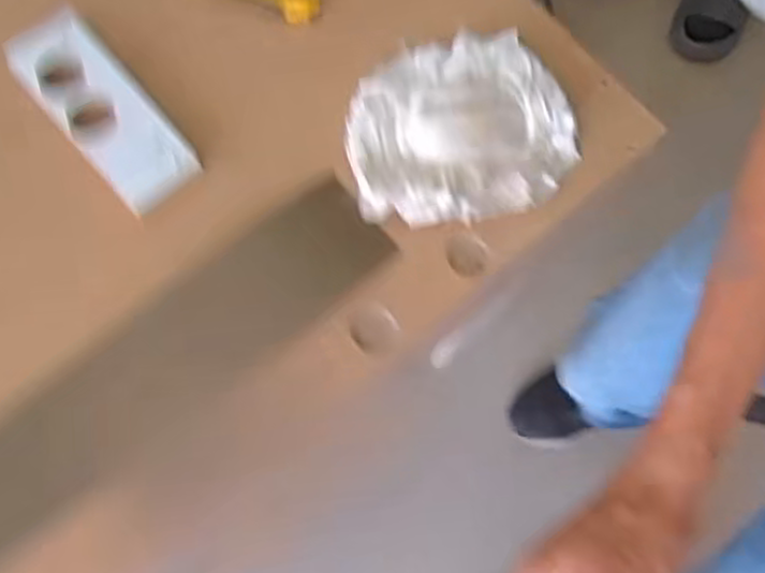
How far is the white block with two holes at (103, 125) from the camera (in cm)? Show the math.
Edge pixels: (30, 29), (172, 194)
Real size ≈ 17.7 cm
Size in the image = √((172 − 30)² + (194 − 29)²) = 218 px
Focal length ≈ 820 px
Distance from the camera = focal length × real size ÷ size in the image = 820 × 17.7 ÷ 218 = 66.6 cm
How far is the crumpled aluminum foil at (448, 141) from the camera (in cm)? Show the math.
Edge pixels: (345, 130), (579, 132)
Real size ≈ 19.4 cm
Size in the image = √((579 − 345)² + (132 − 130)²) = 234 px
Distance from the camera = focal length × real size ÷ size in the image = 820 × 19.4 ÷ 234 = 68.0 cm
